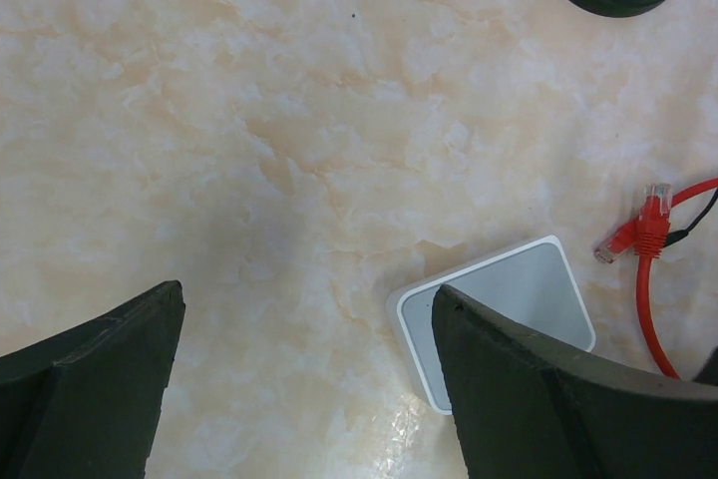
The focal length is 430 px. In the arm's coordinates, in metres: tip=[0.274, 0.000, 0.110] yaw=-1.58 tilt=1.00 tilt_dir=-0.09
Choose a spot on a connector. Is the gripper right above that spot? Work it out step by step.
Connector: at (652, 220)
Spot straight below the gripper: (283, 294)
Offset right in the picture ≈ 0.213 m
Offset up in the picture ≈ 0.043 m
Picture right, in the arm's axes = (cos(yaw), sin(yaw)) = (cos(-1.58), sin(-1.58)) = (-0.009, -1.000)
Picture up, in the arm's axes = (-sin(yaw), cos(yaw)) = (1.000, -0.009)
Move = offset right * picture right + offset up * picture up = 0.213 * (-0.009, -1.000) + 0.043 * (1.000, -0.009) = (0.041, -0.213) m
Target = tip + move = (0.274, 0.000) + (0.041, -0.213) = (0.315, -0.213) m
Distance to move = sqrt(0.041^2 + (-0.213)^2) = 0.217 m
Lined up (within 0.02 m)? 0.217 >= 0.02, so no
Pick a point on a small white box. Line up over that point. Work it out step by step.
Small white box: at (521, 281)
Spot straight below the gripper: (283, 294)
Offset right in the picture ≈ 0.129 m
Offset up in the picture ≈ 0.007 m
Picture right, in the arm's axes = (cos(yaw), sin(yaw)) = (cos(-1.58), sin(-1.58)) = (-0.009, -1.000)
Picture up, in the arm's axes = (-sin(yaw), cos(yaw)) = (1.000, -0.009)
Move = offset right * picture right + offset up * picture up = 0.129 * (-0.009, -1.000) + 0.007 * (1.000, -0.009) = (0.006, -0.129) m
Target = tip + move = (0.274, 0.000) + (0.006, -0.129) = (0.280, -0.129) m
Distance to move = sqrt(0.006^2 + (-0.129)^2) = 0.129 m
Already lined up (within 0.02 m)? 0.129 >= 0.02, so no
